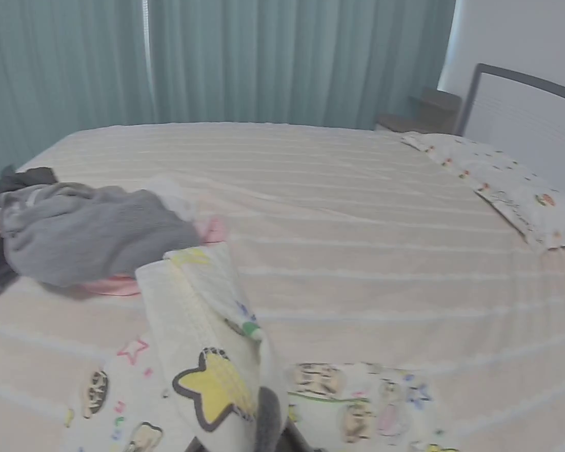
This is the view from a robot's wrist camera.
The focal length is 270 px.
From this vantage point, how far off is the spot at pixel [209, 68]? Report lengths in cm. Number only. 125.0
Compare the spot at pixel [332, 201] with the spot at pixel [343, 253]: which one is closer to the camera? spot at pixel [343, 253]
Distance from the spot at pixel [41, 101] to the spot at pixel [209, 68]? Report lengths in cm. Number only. 100.8
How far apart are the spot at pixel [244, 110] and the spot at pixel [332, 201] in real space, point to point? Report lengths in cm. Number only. 104.9
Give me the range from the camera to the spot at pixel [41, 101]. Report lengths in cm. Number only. 110.7
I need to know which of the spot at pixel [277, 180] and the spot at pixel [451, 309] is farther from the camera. spot at pixel [277, 180]
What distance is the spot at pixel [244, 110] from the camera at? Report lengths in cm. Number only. 139.8
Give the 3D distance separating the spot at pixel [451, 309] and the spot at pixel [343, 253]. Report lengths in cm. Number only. 18.6
